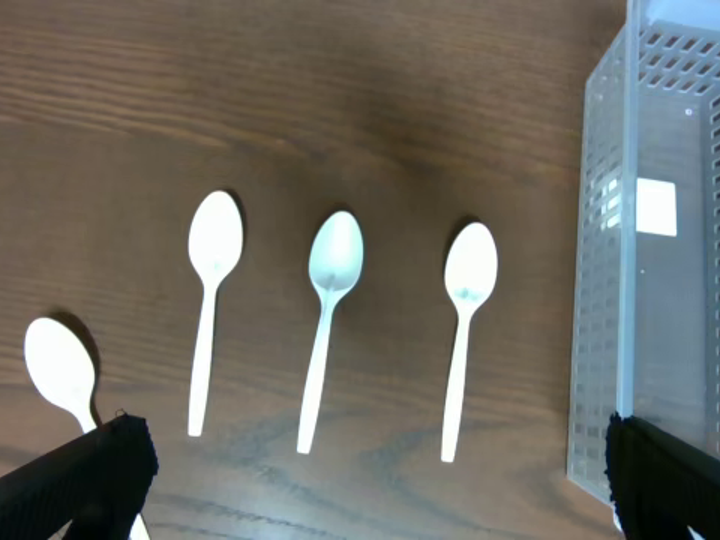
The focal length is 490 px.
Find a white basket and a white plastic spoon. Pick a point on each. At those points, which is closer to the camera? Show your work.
White basket: pixel (708, 347), depth ~ 35.8 cm
White plastic spoon: pixel (56, 353), depth ~ 32.1 cm
Comparison: 32.1 < 35.8
Closer: white plastic spoon
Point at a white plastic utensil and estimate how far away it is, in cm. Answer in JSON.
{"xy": [335, 264], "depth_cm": 34.4}
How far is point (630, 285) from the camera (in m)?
0.278
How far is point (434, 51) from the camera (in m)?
0.401
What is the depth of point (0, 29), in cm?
37.9
